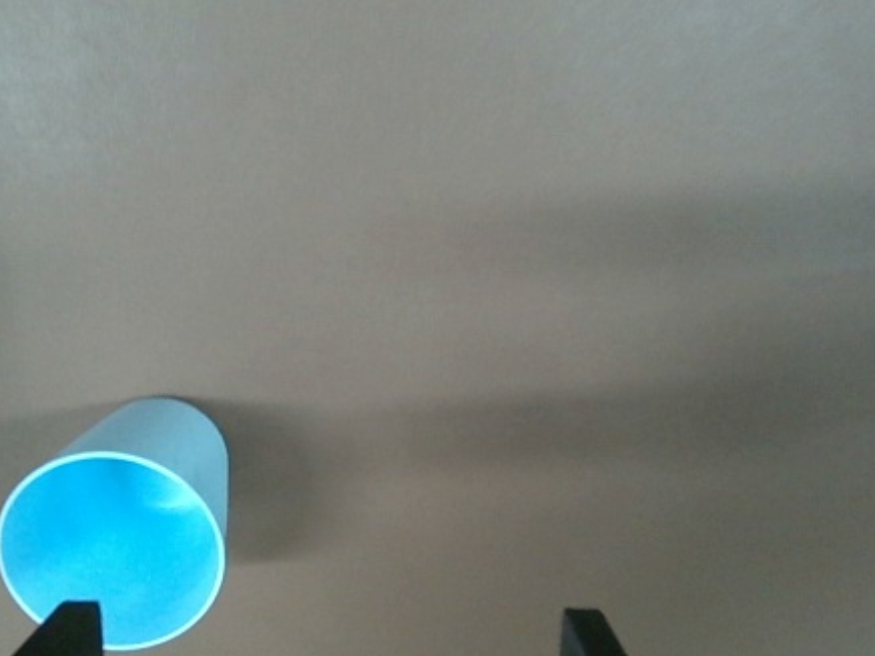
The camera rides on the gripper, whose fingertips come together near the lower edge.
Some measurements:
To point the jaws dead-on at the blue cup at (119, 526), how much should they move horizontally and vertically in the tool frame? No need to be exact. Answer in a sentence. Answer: The sideways and vertical offset from the gripper's axis to the blue cup at (119, 526) is 10 cm left and 2 cm down.
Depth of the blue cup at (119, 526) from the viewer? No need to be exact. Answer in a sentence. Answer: It's about 32 cm away.
